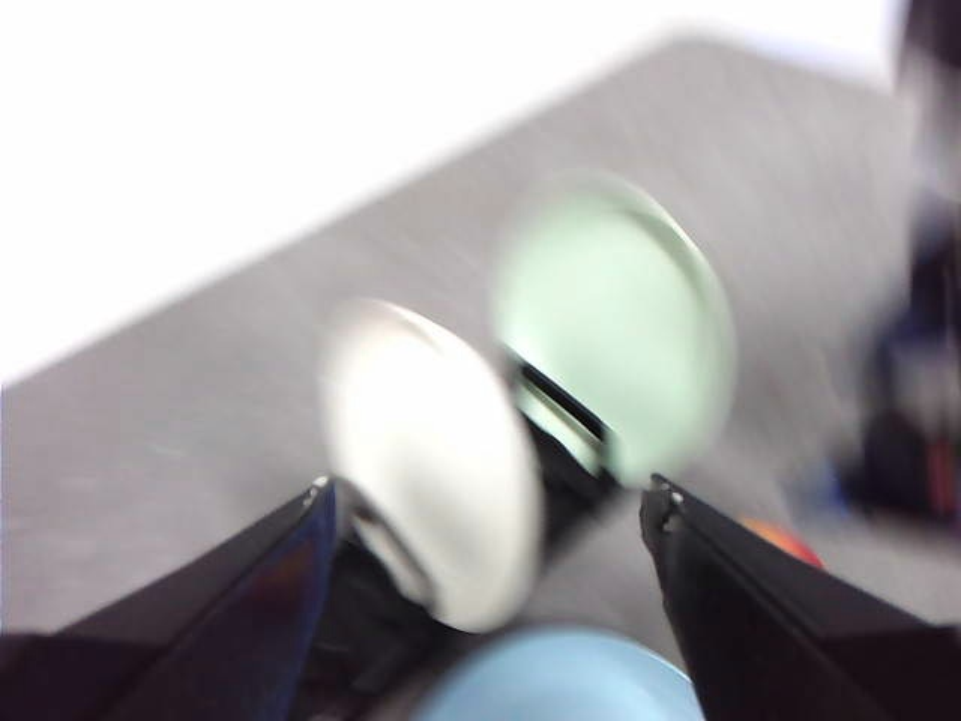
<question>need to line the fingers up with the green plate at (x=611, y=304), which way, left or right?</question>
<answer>In the photo, the green plate at (x=611, y=304) is found to the right of the gripper.</answer>
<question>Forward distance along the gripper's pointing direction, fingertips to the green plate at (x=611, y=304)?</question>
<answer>Along where the gripper points, the separation between its tips and the green plate at (x=611, y=304) is 354 mm.</answer>
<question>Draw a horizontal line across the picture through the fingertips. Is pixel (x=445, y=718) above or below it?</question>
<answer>Pixel (x=445, y=718) appears below the fingertips in the picture.</answer>
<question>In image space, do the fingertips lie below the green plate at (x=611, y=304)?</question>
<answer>Yes.</answer>
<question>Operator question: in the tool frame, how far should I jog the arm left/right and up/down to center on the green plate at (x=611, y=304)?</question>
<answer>The in-plane displacement from the gripper axis to the green plate at (x=611, y=304) amounts to 86 mm right and 60 mm down.</answer>
